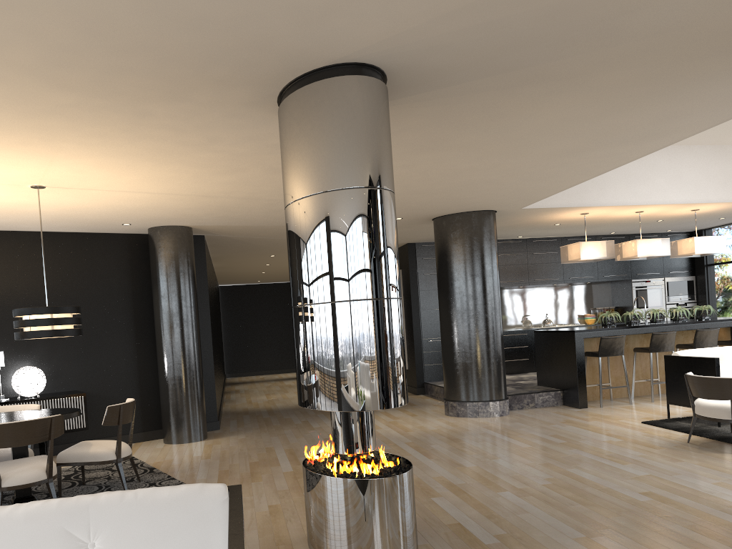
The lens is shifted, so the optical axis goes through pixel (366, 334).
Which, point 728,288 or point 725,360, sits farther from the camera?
point 728,288

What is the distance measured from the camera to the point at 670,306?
1238cm

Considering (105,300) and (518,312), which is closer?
(105,300)

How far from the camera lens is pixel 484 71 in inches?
141

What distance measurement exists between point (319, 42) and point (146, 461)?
527cm

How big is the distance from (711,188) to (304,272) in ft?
25.5

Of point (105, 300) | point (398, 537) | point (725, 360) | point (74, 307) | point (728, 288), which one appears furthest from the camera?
point (728, 288)

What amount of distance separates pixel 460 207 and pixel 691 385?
347cm

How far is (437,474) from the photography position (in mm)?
5512

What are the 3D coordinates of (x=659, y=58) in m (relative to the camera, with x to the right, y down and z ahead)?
(1.65, -1.56, 3.55)

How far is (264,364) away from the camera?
1889 cm

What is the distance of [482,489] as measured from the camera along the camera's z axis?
4945 millimetres

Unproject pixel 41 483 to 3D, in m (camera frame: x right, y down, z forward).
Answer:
(-2.50, 1.14, 4.86)

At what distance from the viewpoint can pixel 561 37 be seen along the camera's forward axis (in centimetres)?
319

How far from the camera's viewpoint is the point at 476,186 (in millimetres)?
6767

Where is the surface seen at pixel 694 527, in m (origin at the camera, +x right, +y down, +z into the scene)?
(1.98, 1.16, 3.80)

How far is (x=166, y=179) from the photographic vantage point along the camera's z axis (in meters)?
5.53

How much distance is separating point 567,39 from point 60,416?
4.41 m

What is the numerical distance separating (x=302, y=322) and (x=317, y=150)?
95 centimetres

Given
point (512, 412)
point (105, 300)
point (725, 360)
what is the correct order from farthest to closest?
point (512, 412) > point (105, 300) > point (725, 360)

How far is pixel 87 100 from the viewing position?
3.60 m

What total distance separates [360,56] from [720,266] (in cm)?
1104

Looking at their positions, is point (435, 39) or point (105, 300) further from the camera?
point (105, 300)
